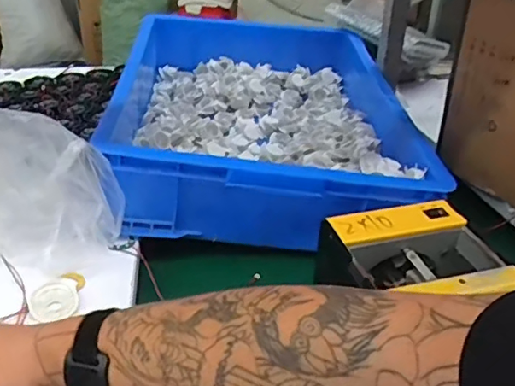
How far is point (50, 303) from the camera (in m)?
0.58
